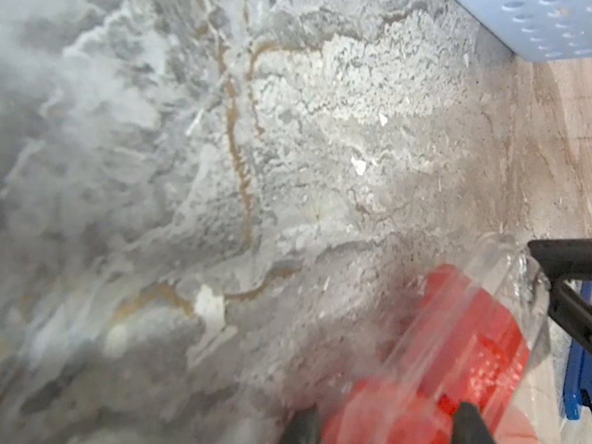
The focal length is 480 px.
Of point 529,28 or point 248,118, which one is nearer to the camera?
point 248,118

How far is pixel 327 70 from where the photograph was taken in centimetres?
12.4

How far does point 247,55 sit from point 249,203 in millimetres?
30

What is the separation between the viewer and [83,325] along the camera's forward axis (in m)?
0.09

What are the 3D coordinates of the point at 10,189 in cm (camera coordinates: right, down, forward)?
(-3.9, -0.5, 7.6)

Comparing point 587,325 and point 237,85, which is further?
point 587,325

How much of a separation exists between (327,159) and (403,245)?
4.7 centimetres

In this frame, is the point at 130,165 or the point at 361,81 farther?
the point at 361,81

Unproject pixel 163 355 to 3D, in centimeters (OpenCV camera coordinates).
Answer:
(-2.3, 2.2, 9.6)

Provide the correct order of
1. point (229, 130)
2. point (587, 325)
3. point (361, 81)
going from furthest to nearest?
point (587, 325), point (361, 81), point (229, 130)

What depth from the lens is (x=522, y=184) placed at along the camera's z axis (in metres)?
0.26

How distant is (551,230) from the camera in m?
0.31

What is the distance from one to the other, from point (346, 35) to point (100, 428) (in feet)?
0.33

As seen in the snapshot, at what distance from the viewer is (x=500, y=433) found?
14.2 cm

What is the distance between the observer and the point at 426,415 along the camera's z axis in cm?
11.8

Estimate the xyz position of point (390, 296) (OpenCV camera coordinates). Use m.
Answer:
(0.031, 0.022, 0.153)

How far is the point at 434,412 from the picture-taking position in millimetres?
119

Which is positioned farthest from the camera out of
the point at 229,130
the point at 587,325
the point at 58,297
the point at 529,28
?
the point at 529,28

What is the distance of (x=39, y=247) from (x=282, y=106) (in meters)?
0.06

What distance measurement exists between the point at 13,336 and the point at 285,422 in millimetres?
64

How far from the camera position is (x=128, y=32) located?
0.09 m

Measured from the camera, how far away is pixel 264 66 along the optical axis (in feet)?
0.35
